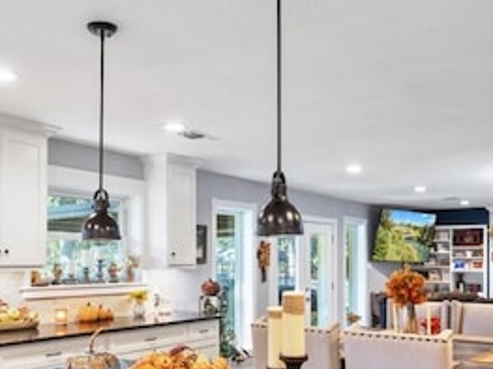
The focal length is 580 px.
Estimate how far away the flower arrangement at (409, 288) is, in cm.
396.3
